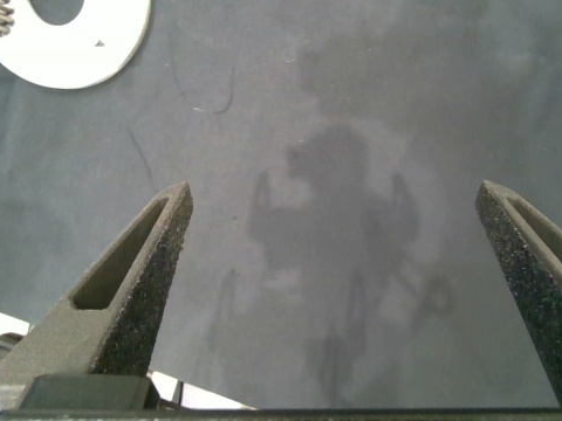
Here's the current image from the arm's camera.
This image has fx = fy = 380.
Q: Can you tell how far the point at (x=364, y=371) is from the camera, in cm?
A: Approx. 31.6 centimetres
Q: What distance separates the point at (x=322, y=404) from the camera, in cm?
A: Approx. 32.7 centimetres
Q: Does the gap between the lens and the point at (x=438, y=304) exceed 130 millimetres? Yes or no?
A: Yes
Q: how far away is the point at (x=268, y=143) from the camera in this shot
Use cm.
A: Approx. 29.0 centimetres
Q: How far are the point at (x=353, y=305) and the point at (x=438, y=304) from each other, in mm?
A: Approx. 68 millimetres
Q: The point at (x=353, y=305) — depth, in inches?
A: Approx. 12.1 inches
